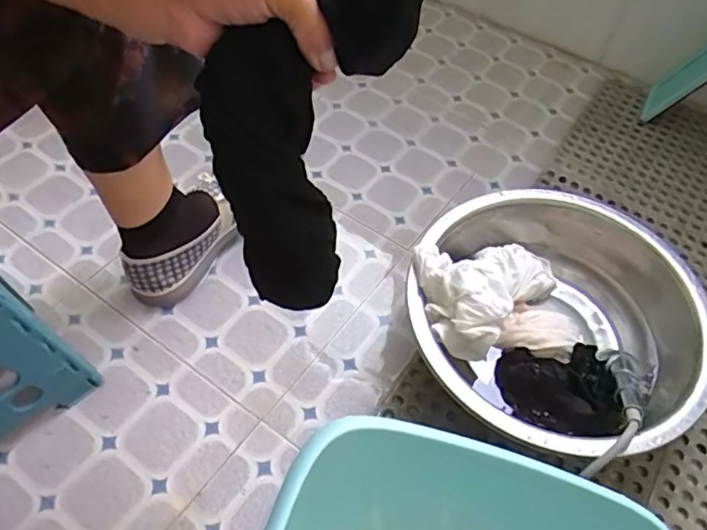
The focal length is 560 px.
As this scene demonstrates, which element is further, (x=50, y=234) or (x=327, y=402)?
(x=50, y=234)

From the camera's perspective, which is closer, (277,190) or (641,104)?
(277,190)

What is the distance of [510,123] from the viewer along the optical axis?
37.53 inches

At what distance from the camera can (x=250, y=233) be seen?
37.7 centimetres

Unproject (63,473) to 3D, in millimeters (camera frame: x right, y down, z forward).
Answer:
(-298, 214, 584)

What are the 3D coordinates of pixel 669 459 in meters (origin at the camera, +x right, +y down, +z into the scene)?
(0.340, 0.209, 0.595)

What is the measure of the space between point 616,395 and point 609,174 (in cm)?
44.4

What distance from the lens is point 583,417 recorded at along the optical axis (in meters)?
0.56

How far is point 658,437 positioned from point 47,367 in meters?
0.60

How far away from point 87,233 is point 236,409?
1.142 ft

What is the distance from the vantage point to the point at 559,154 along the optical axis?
0.89 meters

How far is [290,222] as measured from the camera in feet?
1.18

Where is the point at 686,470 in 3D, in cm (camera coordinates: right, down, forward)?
(35.4, 21.9, 58.8)

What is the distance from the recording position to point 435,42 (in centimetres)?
111.6

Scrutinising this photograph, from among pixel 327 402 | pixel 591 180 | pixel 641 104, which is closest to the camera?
pixel 327 402

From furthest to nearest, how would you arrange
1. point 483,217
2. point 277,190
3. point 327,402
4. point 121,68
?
1. point 483,217
2. point 327,402
3. point 121,68
4. point 277,190

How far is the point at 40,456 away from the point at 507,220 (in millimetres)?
612

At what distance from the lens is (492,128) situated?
3.106 feet

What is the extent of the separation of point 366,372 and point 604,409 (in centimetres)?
26.0

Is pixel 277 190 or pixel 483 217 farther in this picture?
pixel 483 217

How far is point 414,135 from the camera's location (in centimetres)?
92.8

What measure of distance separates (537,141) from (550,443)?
57.2cm

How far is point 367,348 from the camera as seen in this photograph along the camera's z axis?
2.238 ft
